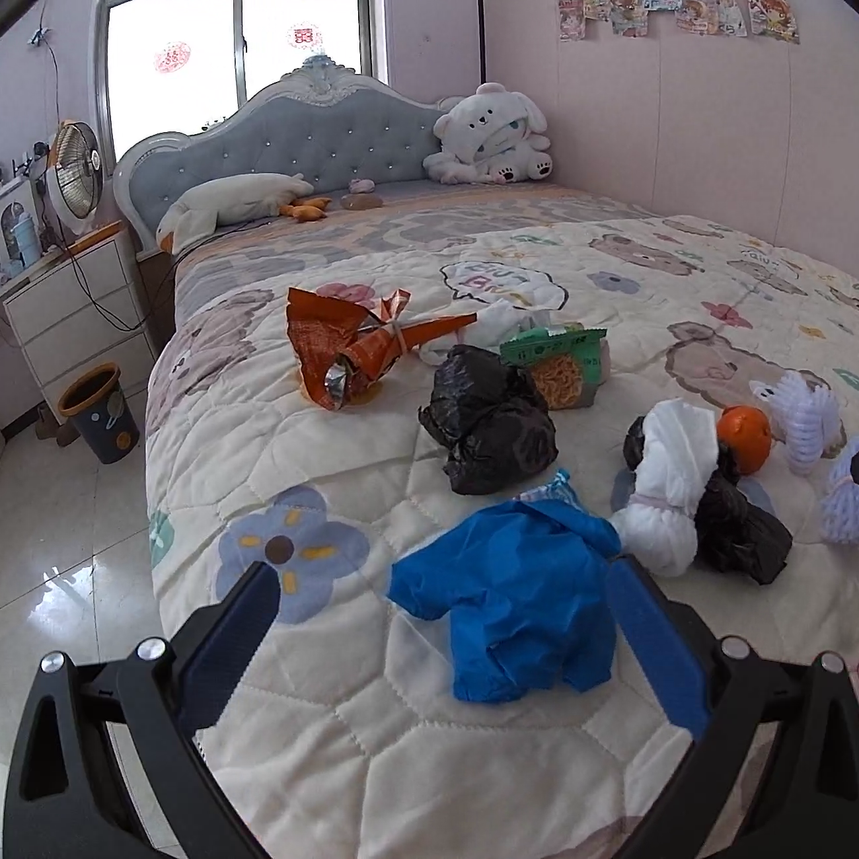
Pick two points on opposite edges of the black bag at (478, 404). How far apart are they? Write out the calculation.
Actual size ≈ 7.8 cm
Endpoints: (452, 348), (516, 482)
Size in pixels = √((516 - 452)² + (482 - 348)²) = 148 px
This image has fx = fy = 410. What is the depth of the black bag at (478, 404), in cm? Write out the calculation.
Distance = focal length × actual size / size in pixels = 410 × 7.8 / 148 = 21.6 cm
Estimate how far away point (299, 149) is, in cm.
141.7
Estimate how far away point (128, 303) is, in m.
1.170
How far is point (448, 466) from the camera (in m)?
0.200
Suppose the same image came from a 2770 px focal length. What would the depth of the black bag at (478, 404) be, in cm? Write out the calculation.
Distance = focal length × actual size / size in pixels = 2770 × 7.8 / 148 = 146.0 cm
